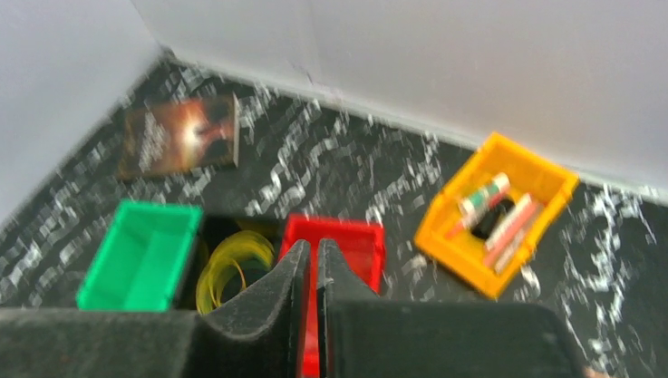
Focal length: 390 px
Q: Give me the range from the camera to the surface at <400, 253>. In metres, please. Reply in plain English.
A: It's about 0.539 m away.
Q: I want to know how far the surface at <130, 0> is from the camera. In metres, please. Reply in plain English.
A: It's about 0.768 m away.
Q: distance from camera to the surface at <177, 48> (metres)? Reply in plain English.
A: Estimated at 0.824 m.
Q: Which sits further from the lens, the surface at <555, 264> or the surface at <47, 168>? Reply in plain English.
A: That would be the surface at <47, 168>.
Q: Could you estimate how far the surface at <597, 257> is from the camera (metres)? Reply in plain English.
A: Approximately 0.503 m.
Q: How much distance separates the camera from the surface at <523, 120> (metres)? Reply in plain English.
A: I'd say 0.569 m.
Q: Estimate the distance that separates the surface at <555, 264> and the surface at <597, 257>. In metres, please. Reply in plain English.
A: Looks like 0.055 m.
